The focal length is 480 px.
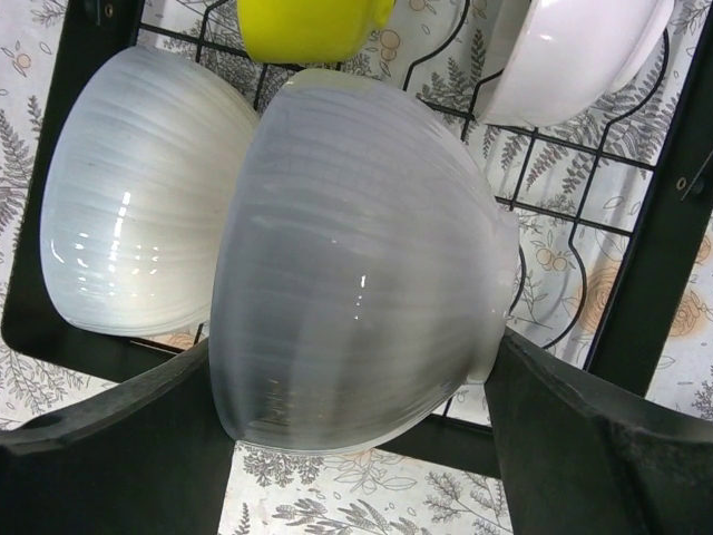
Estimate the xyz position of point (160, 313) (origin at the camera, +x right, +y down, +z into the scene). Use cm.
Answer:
(-7.2, 1.7, 17.9)

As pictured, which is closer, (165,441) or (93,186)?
(165,441)

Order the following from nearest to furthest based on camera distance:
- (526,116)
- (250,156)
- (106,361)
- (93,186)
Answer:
(250,156)
(93,186)
(526,116)
(106,361)

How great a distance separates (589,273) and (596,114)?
0.296 ft

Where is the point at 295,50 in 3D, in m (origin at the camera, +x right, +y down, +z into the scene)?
(-0.025, -0.089, 0.200)

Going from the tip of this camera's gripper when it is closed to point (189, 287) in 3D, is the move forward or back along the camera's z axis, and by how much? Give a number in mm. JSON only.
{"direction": "forward", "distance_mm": 29}

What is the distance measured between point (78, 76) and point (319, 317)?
180 mm

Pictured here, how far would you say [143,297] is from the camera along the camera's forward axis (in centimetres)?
17.0

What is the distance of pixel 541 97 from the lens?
0.596ft

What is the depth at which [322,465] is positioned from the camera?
0.965 ft

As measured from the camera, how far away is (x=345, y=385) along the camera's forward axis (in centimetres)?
10.7

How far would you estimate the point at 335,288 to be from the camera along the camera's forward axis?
100mm

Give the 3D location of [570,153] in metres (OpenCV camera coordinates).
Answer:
(0.121, -0.065, 0.270)

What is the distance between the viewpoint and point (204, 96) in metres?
0.17

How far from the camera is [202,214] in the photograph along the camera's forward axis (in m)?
0.17

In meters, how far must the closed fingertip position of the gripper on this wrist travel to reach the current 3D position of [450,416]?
0.17

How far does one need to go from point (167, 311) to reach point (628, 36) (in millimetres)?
193

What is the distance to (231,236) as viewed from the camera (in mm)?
99

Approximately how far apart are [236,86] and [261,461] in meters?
0.22

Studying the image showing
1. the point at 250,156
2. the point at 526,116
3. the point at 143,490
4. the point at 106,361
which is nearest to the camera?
the point at 143,490

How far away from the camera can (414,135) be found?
0.12 metres

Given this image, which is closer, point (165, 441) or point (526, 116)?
point (165, 441)

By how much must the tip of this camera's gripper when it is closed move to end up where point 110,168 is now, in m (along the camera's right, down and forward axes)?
(-0.079, -0.051, 0.003)

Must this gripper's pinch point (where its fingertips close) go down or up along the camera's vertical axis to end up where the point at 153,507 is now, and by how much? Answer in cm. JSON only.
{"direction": "down", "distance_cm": 2.1}

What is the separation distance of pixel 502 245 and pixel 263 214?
0.06 m

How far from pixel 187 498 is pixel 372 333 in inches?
2.00

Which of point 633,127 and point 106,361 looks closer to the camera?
point 106,361
